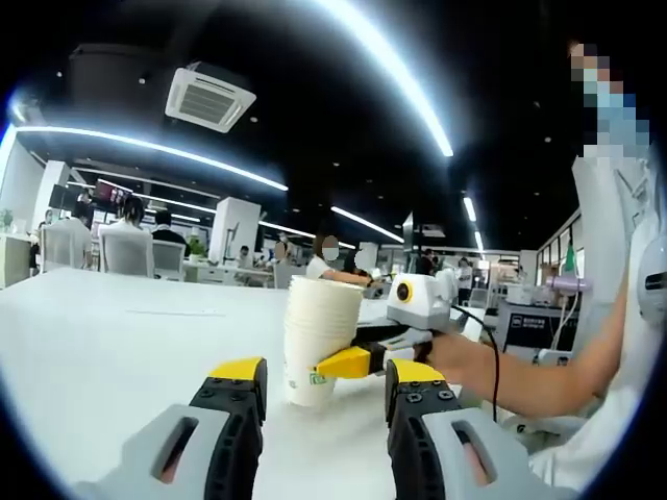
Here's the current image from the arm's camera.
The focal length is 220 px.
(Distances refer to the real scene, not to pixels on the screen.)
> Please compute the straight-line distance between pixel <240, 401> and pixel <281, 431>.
Straight line: 15.9 centimeters.
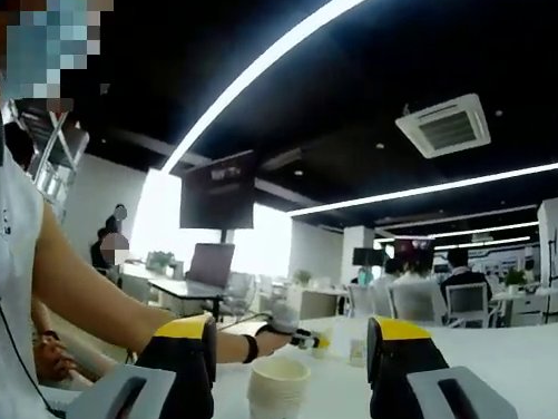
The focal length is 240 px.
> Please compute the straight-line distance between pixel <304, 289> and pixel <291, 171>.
Straight line: 242.1 centimeters.
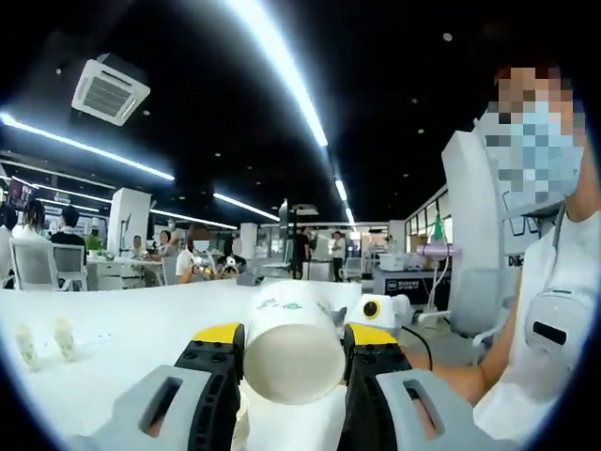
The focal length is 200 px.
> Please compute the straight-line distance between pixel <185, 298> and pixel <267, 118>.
Straight line: 242.4 centimeters.
